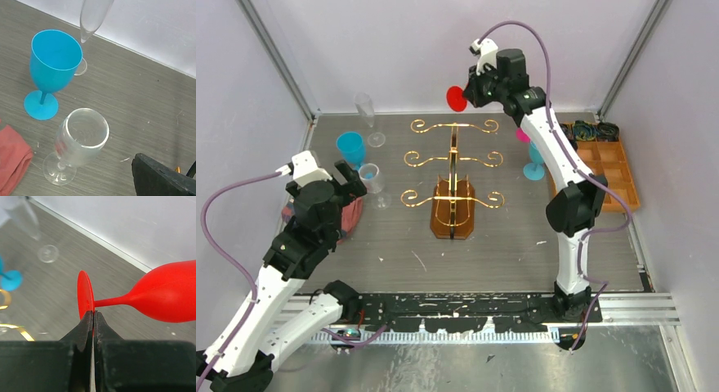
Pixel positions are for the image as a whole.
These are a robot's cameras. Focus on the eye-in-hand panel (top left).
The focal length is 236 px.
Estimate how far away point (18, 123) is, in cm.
47.5
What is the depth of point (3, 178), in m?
0.384
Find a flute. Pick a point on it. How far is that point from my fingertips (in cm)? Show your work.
Where the fingertips would meet: at (64, 156), depth ≈ 14.9 cm
Flute: at (95, 9), depth ≈ 42.3 cm
Ahead = object depth − fingertip depth = 42.3 − 14.9 = 27.4 cm
Right of the fingertips ≈ 5.2 cm
Down from the fingertips ≈ -23.6 cm
Total distance = √(ahead² + right² + down²) = √(27.4² + 5.2² + (-23.6)²) = 36.5 cm
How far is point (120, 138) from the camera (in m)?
0.519
